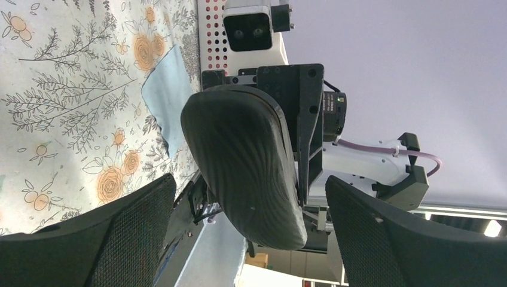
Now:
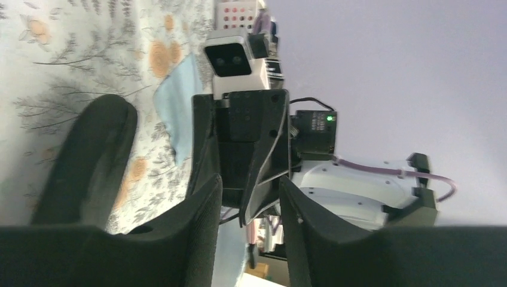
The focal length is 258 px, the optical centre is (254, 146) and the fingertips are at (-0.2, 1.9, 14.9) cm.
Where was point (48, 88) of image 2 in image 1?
[35, 84]
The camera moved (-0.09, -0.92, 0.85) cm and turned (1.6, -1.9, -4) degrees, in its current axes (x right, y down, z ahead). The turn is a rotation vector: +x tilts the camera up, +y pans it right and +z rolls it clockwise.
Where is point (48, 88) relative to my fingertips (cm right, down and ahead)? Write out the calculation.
Same point in image 1: (35, 84)
Lens distortion: small
Without the rotation = (35, 84) rotated by (-1.6, 1.9, 4) degrees = (55, 79)
Disparity in y = 79 - 88 = -9 px, too small to triangulate
Depth by eye: about 19.6 cm
Right of the camera: about -16.0 cm
Down from the camera: about -4.5 cm
Offset = (right, down, depth) - fingertips = (-16.0, -4.5, 19.6) - (-0.2, 1.9, 14.9) = (-15.8, -6.4, 4.7) cm
Between the fingers? no
